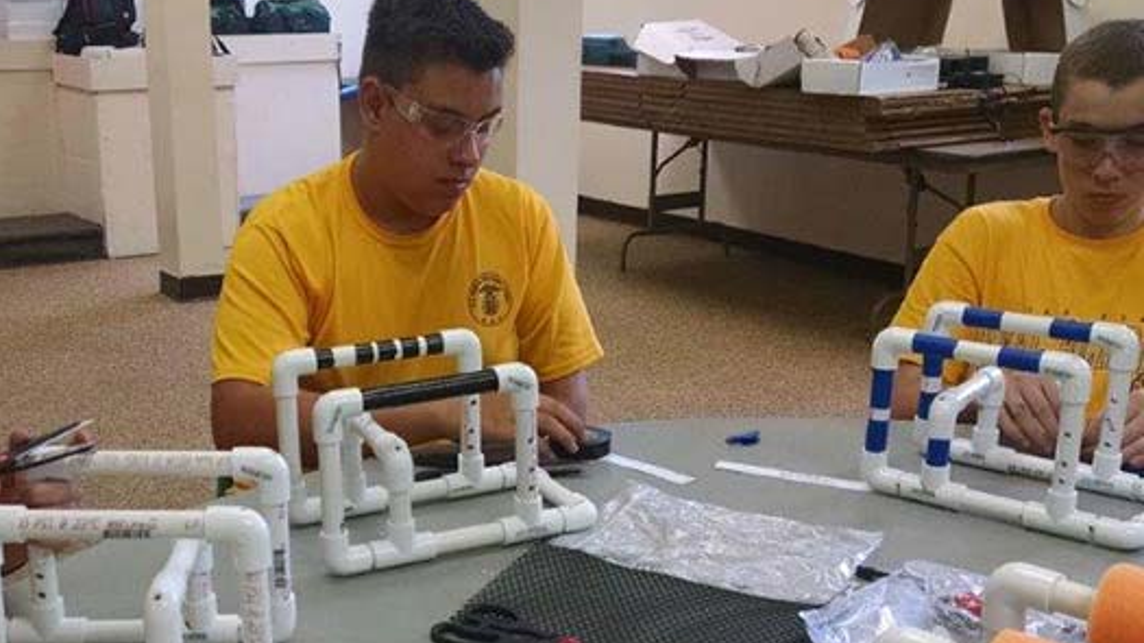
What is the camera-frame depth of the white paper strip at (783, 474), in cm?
162.6
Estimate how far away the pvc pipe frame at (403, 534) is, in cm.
139.1
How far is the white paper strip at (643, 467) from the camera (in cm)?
164.0
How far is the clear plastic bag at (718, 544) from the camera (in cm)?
139.5
